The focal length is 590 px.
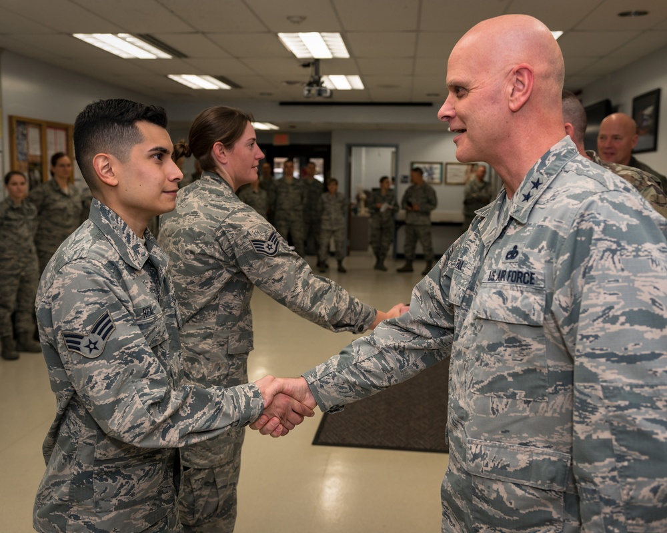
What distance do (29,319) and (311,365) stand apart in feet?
8.95

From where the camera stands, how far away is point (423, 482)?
3027 mm

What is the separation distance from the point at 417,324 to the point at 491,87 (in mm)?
675

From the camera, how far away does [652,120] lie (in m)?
6.70

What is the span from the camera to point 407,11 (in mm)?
5473

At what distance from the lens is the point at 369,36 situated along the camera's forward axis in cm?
643

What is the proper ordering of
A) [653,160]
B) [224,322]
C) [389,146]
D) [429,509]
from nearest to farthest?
[224,322]
[429,509]
[653,160]
[389,146]

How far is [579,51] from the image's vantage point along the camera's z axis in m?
6.94

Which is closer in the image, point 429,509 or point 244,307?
point 244,307

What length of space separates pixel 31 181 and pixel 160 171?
6998 millimetres

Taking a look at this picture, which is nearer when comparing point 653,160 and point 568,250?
point 568,250

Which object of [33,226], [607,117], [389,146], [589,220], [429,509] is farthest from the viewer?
[389,146]

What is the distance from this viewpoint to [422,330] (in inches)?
64.3

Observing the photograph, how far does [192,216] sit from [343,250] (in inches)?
372

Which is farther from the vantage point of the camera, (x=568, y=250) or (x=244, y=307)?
(x=244, y=307)

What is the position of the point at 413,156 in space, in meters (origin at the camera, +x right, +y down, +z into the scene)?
(1.82, -2.50, 13.30)

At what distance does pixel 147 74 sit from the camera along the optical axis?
8.92m

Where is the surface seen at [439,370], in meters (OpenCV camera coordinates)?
(0.90, 0.89, 5.00)

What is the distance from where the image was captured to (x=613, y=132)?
373 cm

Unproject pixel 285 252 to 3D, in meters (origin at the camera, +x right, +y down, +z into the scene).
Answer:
(-0.18, -0.05, 2.18)

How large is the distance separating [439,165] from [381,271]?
356cm

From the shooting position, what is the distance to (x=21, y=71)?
7523 mm

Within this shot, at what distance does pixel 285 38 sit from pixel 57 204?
306cm
